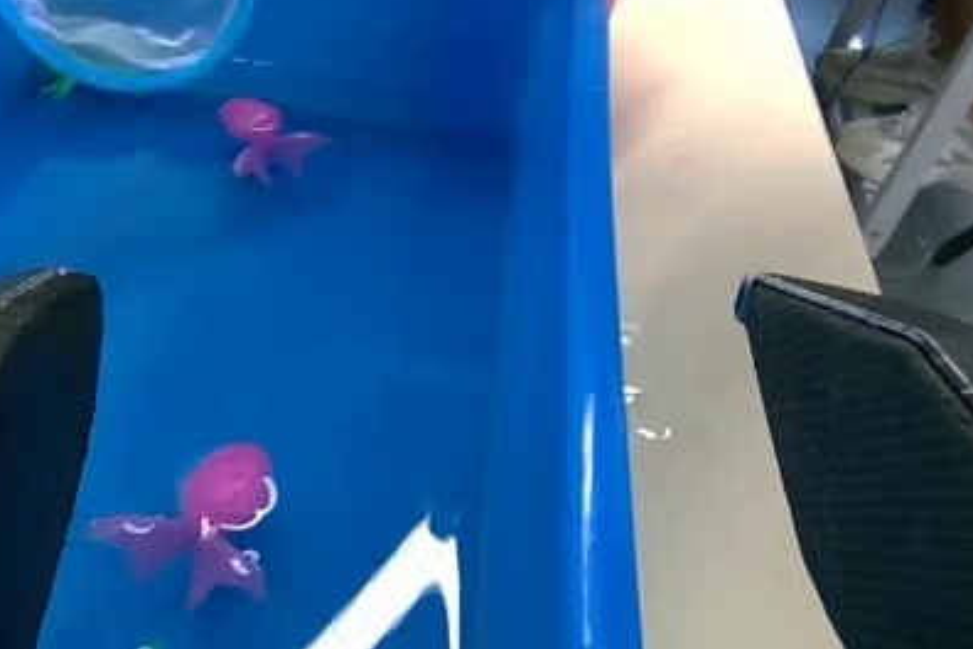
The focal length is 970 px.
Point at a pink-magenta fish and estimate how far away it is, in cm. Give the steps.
Pixel: (254, 121)
Edges: (221, 120), (301, 169)
Size in pixels = √((301 - 221)² + (169 - 120)²) = 94 px
Real size ≈ 3.0 cm
Distance = focal length · real size / size in pixels = 970 · 3.0 / 94 = 31.0 cm
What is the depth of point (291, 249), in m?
0.265
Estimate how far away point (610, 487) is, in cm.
14.2
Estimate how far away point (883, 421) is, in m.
0.074
